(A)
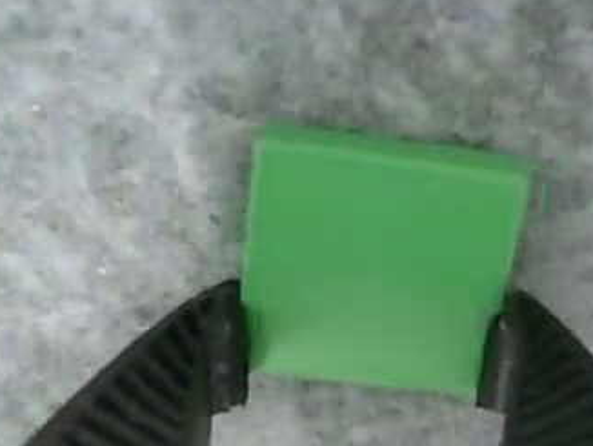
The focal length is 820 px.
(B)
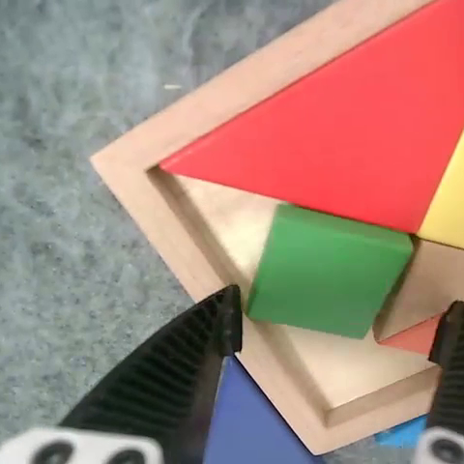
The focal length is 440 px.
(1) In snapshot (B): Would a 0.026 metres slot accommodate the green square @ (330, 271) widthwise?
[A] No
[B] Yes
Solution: A
